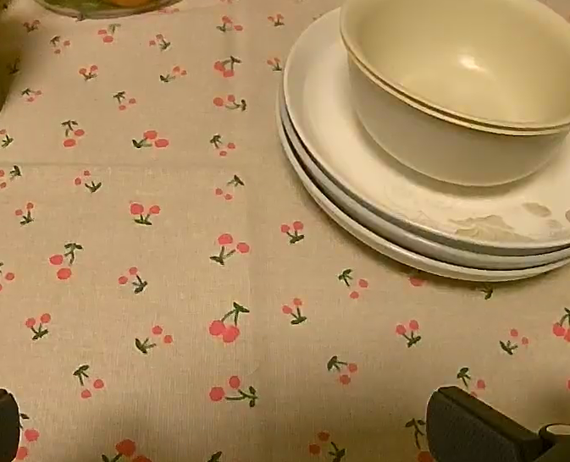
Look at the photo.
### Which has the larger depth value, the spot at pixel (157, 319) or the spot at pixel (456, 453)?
The spot at pixel (157, 319)

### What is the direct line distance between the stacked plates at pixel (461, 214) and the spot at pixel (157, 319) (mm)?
131 mm

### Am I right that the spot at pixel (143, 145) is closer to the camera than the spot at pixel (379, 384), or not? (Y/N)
N

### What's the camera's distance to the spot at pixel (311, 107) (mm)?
283 mm

